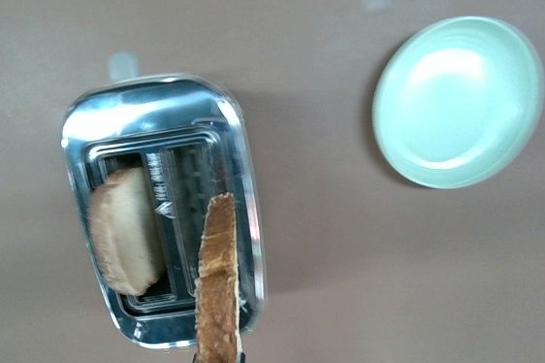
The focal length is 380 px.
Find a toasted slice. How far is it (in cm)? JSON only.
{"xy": [122, 222], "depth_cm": 30.2}
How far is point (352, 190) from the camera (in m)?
0.510
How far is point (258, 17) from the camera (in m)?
0.442
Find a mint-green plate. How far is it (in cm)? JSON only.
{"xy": [459, 97], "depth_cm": 46.8}
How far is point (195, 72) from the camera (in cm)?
45.9
